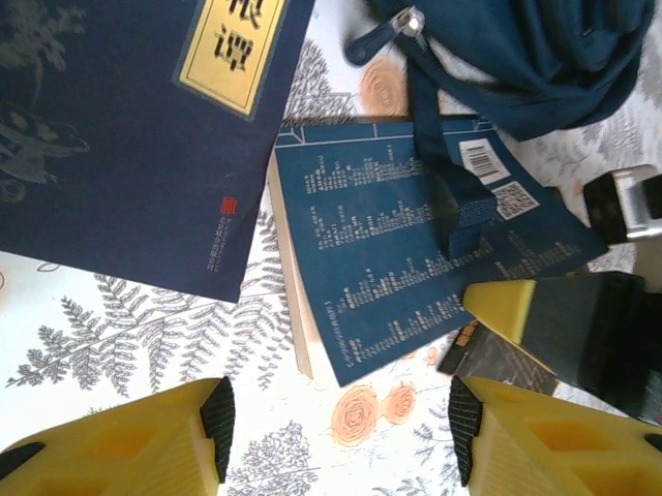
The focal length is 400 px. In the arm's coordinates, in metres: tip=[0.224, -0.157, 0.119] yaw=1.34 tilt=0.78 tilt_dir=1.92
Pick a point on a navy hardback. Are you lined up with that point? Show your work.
Navy hardback: pixel (124, 134)
Where the gripper would land if lowered straight down: (185, 318)
Error right in the picture ≈ -0.025 m
Error up in the picture ≈ 0.074 m
Picture right, in the arm's axes = (cos(yaw), sin(yaw)) = (cos(1.34), sin(1.34)) = (0.229, 0.973)
Picture up, in the arm's axes = (-sin(yaw), cos(yaw)) = (-0.973, 0.229)
Move = error right × picture right + error up × picture up = -0.025 × (0.229, 0.973) + 0.074 × (-0.973, 0.229) = (-0.078, -0.007) m
New position = tip + move = (0.224, -0.157) + (-0.078, -0.007) = (0.146, -0.164) m
Length of the move = √((-0.078)² + (-0.007)²) = 0.078 m
Lined up (within 0.02 m)? 0.078 ≥ 0.02, so no
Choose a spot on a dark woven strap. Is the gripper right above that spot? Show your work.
Dark woven strap: pixel (455, 196)
Where the gripper would land if lowered straight down: (185, 318)
Error right in the picture ≈ 0.132 m
Error up in the picture ≈ 0.055 m
Picture right, in the arm's axes = (cos(yaw), sin(yaw)) = (cos(1.34), sin(1.34)) = (0.229, 0.973)
Picture up, in the arm's axes = (-sin(yaw), cos(yaw)) = (-0.973, 0.229)
Move = error right × picture right + error up × picture up = 0.132 × (0.229, 0.973) + 0.055 × (-0.973, 0.229) = (-0.023, 0.141) m
New position = tip + move = (0.224, -0.157) + (-0.023, 0.141) = (0.201, -0.016) m
Length of the move = √((-0.023)² + 0.141²) = 0.143 m
Lined up (within 0.02 m)? 0.143 ≥ 0.02, so no
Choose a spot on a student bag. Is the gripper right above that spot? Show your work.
Student bag: pixel (538, 62)
Where the gripper would land if lowered straight down: (185, 318)
Error right in the picture ≈ 0.187 m
Error up in the picture ≈ 0.134 m
Picture right, in the arm's axes = (cos(yaw), sin(yaw)) = (cos(1.34), sin(1.34)) = (0.229, 0.973)
Picture up, in the arm's axes = (-sin(yaw), cos(yaw)) = (-0.973, 0.229)
Move = error right × picture right + error up × picture up = 0.187 × (0.229, 0.973) + 0.134 × (-0.973, 0.229) = (-0.088, 0.213) m
New position = tip + move = (0.224, -0.157) + (-0.088, 0.213) = (0.136, 0.056) m
Length of the move = √((-0.088)² + 0.213²) = 0.230 m
Lined up (within 0.02 m)? 0.230 ≥ 0.02, so no
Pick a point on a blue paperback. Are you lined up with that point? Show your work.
Blue paperback: pixel (393, 279)
Where the gripper would land if lowered straight down: (185, 318)
Error right in the picture ≈ 0.104 m
Error up in the picture ≈ 0.010 m
Picture right, in the arm's axes = (cos(yaw), sin(yaw)) = (cos(1.34), sin(1.34)) = (0.229, 0.973)
Picture up, in the arm's axes = (-sin(yaw), cos(yaw)) = (-0.973, 0.229)
Move = error right × picture right + error up × picture up = 0.104 × (0.229, 0.973) + 0.010 × (-0.973, 0.229) = (0.014, 0.103) m
New position = tip + move = (0.224, -0.157) + (0.014, 0.103) = (0.238, -0.054) m
Length of the move = √(0.014² + 0.103²) = 0.104 m
Lined up (within 0.02 m)? 0.104 ≥ 0.02, so no
